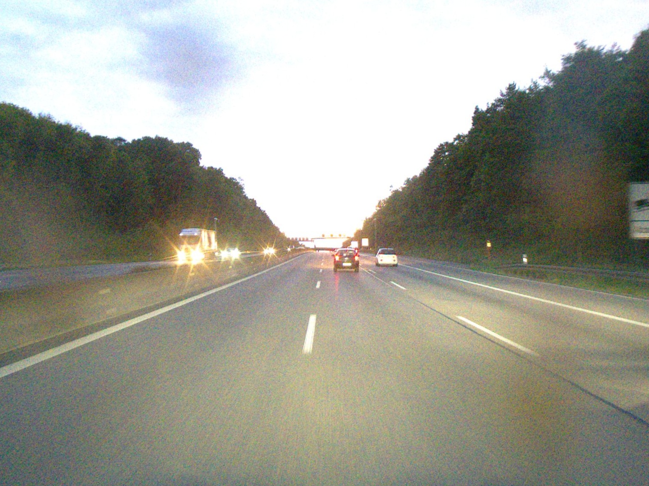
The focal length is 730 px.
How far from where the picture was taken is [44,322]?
477 inches

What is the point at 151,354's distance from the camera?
10593 millimetres

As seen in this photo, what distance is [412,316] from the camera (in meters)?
16.9

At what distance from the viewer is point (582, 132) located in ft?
215

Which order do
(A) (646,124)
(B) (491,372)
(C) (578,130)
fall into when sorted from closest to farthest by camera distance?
(B) (491,372), (A) (646,124), (C) (578,130)

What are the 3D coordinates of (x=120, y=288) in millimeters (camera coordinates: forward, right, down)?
(16871, -4669, 1003)

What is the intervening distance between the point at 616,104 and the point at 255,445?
177 feet

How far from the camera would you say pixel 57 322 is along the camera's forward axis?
41.3 ft

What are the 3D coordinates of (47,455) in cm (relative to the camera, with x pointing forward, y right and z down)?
(542, -204, 149)

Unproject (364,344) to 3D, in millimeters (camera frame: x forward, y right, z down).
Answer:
(11658, 632, 1547)

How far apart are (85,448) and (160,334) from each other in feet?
24.3

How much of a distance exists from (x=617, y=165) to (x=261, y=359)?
47165 millimetres

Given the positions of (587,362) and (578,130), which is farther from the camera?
(578,130)

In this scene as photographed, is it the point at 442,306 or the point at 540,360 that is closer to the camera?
the point at 540,360

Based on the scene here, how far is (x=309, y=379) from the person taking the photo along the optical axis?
8473 millimetres

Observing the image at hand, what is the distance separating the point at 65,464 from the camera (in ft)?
17.0

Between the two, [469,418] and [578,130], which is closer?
[469,418]

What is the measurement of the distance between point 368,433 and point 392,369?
3.22 metres

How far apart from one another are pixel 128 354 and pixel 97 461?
17.5ft

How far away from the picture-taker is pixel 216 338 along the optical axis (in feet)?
41.1

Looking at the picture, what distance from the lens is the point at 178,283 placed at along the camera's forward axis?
23353 mm

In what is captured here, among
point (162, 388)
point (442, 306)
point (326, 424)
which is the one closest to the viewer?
point (326, 424)

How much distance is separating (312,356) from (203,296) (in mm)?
13068
